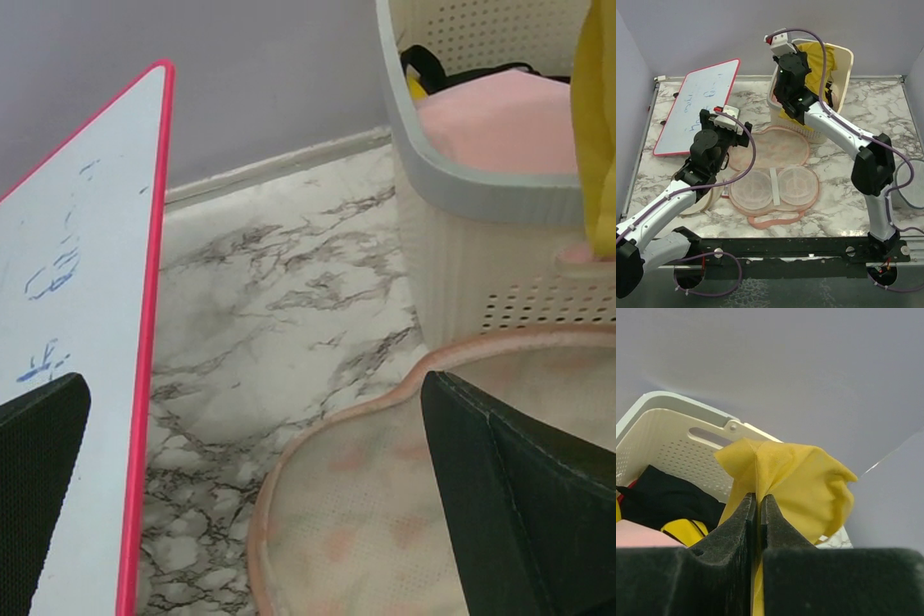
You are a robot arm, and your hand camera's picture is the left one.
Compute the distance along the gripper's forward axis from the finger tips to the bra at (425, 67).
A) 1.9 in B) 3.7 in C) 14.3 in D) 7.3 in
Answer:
C) 14.3 in
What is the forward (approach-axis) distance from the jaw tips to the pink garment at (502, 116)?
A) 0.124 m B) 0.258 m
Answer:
B) 0.258 m
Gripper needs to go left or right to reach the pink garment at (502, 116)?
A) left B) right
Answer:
B) right
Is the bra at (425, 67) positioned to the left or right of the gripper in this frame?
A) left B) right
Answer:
B) right
